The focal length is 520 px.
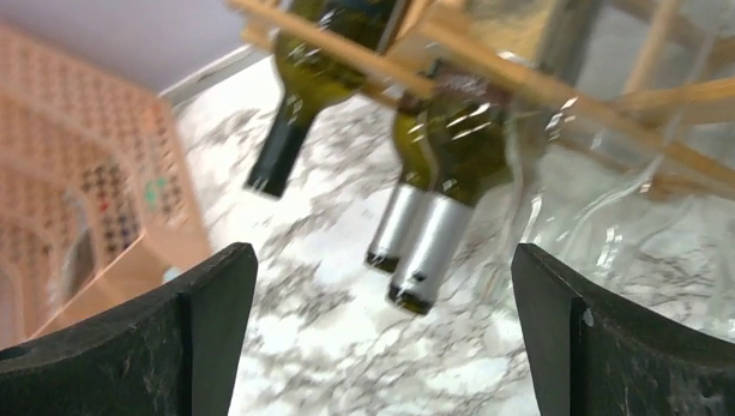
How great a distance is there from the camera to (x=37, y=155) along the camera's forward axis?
639mm

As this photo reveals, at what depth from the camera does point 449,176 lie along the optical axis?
0.293 m

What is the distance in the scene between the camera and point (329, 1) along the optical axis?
0.360 meters

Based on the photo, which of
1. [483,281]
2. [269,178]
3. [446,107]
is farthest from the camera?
[483,281]

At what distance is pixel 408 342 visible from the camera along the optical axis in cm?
46.9

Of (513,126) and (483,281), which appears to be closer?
(513,126)

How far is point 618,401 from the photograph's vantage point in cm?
7.6

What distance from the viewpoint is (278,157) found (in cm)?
38.5

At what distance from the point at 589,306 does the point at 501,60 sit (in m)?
0.168

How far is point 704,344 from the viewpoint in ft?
0.242

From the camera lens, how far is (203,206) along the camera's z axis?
2.201 feet

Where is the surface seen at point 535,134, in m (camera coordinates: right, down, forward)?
(0.074, -0.032, 0.222)

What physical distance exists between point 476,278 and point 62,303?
495mm

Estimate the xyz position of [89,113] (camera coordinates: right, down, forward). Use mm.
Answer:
(-324, -111, 624)

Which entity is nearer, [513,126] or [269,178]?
[513,126]

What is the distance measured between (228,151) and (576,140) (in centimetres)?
51.6

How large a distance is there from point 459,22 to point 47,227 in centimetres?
67.0

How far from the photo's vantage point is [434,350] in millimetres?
452

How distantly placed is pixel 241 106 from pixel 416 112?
1.161 feet

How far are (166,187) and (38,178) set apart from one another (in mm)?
195

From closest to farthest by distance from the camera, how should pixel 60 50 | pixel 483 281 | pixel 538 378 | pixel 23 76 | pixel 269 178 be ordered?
pixel 538 378, pixel 269 178, pixel 483 281, pixel 23 76, pixel 60 50

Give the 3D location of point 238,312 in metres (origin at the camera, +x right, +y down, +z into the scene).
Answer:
(-0.033, 0.026, 0.136)

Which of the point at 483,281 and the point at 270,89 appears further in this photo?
the point at 270,89
